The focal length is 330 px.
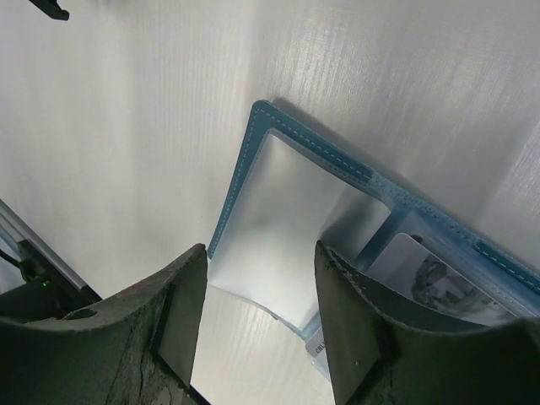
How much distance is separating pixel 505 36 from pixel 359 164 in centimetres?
5.9

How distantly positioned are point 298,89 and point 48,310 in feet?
1.333

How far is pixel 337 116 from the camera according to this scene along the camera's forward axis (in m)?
0.132

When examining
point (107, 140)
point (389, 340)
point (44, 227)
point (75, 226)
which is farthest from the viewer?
point (44, 227)

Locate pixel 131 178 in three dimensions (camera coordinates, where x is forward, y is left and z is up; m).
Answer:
(0.240, 0.101, 0.020)

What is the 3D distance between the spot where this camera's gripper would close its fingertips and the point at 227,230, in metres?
0.046

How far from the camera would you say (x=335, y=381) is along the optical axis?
0.107 m

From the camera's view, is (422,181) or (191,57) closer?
(422,181)

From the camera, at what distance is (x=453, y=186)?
114 mm

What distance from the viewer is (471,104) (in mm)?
104

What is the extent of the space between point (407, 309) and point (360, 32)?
94 millimetres

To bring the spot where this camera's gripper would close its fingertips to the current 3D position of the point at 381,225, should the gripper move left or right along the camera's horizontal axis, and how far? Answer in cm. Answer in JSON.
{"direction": "right", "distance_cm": 4.9}

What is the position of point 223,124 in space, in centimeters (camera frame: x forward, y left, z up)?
(16.9, 2.4, 4.1)

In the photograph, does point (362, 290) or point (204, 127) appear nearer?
point (362, 290)

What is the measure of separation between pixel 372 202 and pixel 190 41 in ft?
0.392

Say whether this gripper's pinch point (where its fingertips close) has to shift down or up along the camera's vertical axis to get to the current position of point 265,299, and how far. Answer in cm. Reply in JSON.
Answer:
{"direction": "down", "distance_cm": 3.5}

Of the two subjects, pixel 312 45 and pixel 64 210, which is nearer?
pixel 312 45

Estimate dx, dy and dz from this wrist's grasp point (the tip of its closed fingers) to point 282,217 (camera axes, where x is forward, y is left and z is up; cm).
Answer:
(1.6, -1.0, 1.4)

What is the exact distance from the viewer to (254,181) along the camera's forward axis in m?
0.167

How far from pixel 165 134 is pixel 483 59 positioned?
163mm

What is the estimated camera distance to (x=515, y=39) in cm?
9.3

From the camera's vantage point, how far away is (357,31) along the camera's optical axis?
117mm

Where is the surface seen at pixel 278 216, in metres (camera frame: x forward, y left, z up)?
(0.166, -0.004, -0.006)

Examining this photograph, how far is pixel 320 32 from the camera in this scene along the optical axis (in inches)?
4.93

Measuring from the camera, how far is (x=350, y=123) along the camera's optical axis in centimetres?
13.0

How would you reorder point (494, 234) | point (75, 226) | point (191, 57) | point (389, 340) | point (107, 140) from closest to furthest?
point (389, 340) < point (494, 234) < point (191, 57) < point (107, 140) < point (75, 226)

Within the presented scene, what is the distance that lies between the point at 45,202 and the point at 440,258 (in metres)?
0.403
